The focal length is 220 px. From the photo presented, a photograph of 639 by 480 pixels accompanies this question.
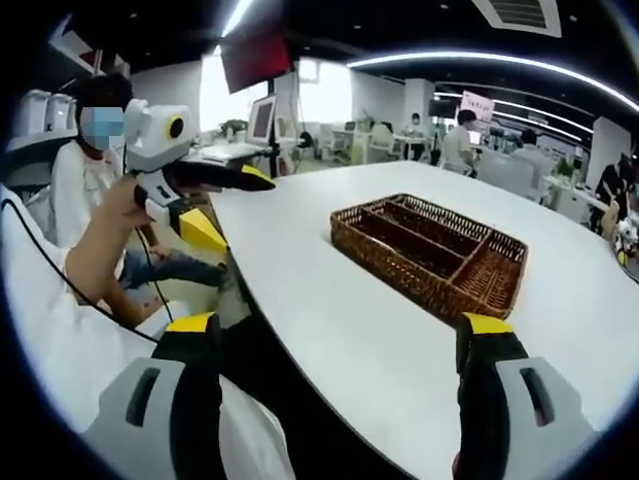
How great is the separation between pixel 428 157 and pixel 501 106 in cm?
249.5

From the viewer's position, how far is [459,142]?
191.8cm

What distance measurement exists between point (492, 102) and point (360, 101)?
3513 millimetres

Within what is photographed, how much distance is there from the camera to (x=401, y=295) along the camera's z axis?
30.0cm

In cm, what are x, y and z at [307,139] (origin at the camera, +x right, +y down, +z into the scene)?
(-28.8, -214.9, 435.4)

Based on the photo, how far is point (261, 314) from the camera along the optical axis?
0.281 m

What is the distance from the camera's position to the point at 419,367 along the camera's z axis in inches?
7.70

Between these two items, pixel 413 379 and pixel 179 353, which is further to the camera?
pixel 413 379

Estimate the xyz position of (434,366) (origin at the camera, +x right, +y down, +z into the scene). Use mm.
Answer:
(127, 147, 193)

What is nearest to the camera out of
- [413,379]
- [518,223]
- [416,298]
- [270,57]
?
[413,379]

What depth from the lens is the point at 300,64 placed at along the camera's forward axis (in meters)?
3.593

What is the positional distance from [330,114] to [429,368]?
17.128 feet

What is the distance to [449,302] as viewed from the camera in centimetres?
24.2

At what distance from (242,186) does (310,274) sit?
0.171 m

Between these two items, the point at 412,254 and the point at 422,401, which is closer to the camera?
the point at 422,401

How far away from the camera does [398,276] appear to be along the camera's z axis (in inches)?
12.09

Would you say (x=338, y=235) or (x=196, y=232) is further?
(x=338, y=235)

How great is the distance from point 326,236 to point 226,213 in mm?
292

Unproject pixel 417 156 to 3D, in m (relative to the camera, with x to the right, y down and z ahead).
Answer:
(1.792, -1.536, 3.530)

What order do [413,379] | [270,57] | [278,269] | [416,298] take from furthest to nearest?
[270,57]
[278,269]
[416,298]
[413,379]

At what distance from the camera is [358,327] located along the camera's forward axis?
10.11 inches

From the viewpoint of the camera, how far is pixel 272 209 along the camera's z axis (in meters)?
0.575

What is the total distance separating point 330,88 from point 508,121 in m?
4.187
